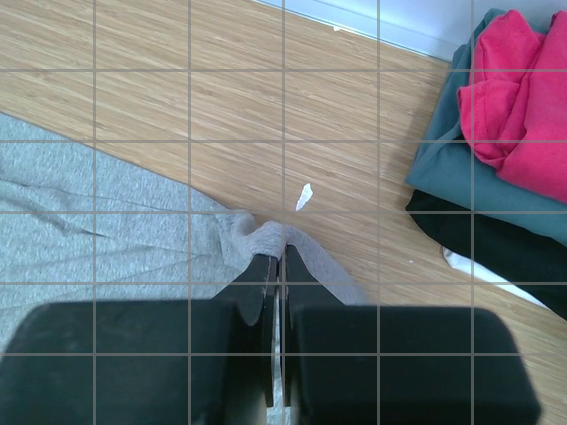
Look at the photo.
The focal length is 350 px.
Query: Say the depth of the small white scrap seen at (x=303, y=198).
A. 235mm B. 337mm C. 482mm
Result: B
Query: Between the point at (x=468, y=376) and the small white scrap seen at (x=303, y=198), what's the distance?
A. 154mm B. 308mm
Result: B
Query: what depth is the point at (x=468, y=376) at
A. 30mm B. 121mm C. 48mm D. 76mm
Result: A
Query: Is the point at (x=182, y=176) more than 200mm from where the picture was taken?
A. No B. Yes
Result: B
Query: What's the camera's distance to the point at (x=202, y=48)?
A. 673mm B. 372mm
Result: B
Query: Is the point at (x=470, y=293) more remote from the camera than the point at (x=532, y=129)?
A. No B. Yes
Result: B
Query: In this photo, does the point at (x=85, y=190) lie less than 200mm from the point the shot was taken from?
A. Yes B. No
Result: B
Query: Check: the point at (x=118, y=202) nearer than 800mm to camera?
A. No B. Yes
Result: B
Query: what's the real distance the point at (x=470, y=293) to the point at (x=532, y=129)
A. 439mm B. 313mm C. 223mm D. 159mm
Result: D
